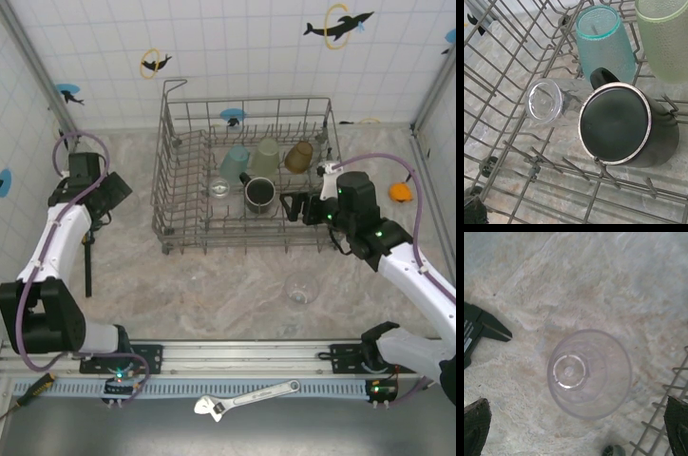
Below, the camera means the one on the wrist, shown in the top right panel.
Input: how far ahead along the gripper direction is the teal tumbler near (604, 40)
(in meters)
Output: 0.237 meters
